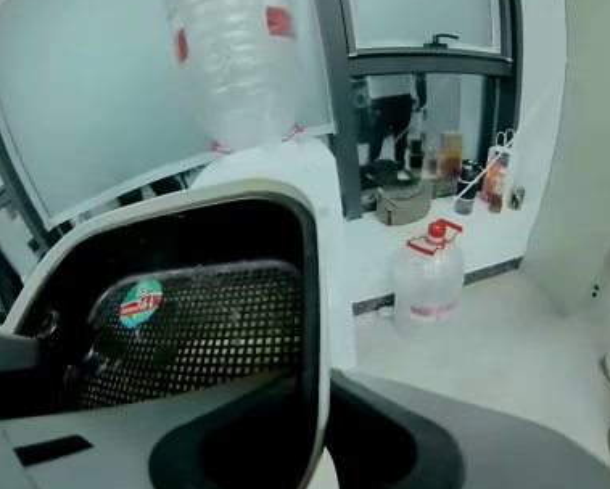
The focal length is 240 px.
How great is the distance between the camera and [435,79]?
1.029 metres

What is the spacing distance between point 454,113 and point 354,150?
0.715 meters

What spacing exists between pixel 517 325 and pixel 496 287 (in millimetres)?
261

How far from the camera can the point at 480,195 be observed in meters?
1.101

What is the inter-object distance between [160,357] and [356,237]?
38.46 inches

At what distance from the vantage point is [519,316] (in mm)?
925

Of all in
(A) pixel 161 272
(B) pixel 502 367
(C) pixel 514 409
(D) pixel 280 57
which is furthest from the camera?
(B) pixel 502 367

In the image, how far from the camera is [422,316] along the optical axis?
0.856m

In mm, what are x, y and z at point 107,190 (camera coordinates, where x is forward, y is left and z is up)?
(1008, 982, 271)

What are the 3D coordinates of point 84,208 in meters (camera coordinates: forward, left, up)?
(1.028, 1.162, 0.196)

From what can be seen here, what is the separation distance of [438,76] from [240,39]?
1163mm

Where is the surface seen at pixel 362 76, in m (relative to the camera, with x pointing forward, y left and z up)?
(0.884, -0.237, 0.700)

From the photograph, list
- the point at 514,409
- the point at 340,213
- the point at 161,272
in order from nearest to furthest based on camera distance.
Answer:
the point at 161,272
the point at 340,213
the point at 514,409

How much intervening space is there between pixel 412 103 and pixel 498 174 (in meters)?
0.546

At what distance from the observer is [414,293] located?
0.813 metres

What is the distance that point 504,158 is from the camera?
909 mm

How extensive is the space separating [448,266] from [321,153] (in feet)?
1.907

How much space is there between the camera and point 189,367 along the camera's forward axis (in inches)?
5.82

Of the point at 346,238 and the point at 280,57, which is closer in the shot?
the point at 280,57

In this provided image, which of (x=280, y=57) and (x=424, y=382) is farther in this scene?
(x=424, y=382)

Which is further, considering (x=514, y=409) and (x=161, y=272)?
(x=514, y=409)

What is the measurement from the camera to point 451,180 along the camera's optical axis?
1.222 meters

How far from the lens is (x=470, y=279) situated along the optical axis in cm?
114.3
